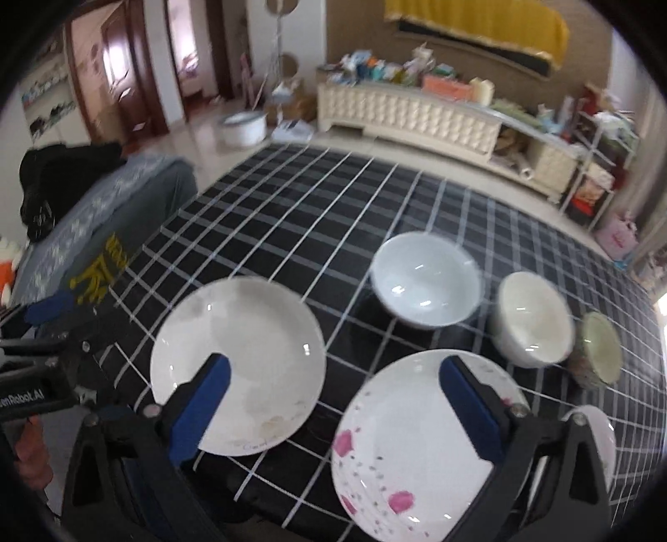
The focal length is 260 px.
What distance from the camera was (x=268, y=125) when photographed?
1.524 m

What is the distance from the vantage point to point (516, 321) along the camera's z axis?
250 mm

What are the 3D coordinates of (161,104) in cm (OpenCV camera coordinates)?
(-180.8, -186.3, 169.0)

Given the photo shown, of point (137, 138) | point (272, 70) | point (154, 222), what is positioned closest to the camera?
point (154, 222)

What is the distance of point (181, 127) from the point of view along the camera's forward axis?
205.7cm

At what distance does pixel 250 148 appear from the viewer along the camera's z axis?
4.747 feet

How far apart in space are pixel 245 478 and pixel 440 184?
0.529m

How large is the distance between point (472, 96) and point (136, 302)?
167.6cm

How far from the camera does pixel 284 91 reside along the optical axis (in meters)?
1.258

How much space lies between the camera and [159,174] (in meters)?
0.527

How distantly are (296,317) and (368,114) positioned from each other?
158.0cm

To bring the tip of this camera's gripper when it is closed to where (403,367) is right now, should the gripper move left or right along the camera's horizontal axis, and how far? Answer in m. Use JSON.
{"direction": "right", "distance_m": 0.059}

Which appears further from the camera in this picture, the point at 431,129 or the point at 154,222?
the point at 431,129

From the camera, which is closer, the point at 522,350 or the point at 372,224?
the point at 522,350

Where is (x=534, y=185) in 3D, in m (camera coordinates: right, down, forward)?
(1.287, -0.630, 1.176)

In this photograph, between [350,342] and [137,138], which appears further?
[137,138]

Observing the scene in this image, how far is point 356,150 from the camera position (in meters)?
1.384

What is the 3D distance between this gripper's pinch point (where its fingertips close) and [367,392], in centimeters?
9.0

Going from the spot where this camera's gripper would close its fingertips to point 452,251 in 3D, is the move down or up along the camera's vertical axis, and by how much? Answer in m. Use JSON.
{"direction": "up", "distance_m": 0.072}

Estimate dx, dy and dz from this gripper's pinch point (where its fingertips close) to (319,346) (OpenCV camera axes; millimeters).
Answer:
(-14, 19, 88)

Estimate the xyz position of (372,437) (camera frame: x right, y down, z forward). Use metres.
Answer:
(0.032, 0.133, 0.191)

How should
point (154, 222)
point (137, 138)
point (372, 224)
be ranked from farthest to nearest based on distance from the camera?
point (137, 138), point (154, 222), point (372, 224)

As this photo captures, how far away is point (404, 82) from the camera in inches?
42.41

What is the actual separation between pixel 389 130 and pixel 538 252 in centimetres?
138.2

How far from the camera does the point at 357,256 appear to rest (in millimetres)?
324

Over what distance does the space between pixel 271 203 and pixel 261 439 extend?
339 mm

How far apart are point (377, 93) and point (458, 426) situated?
5.330 ft
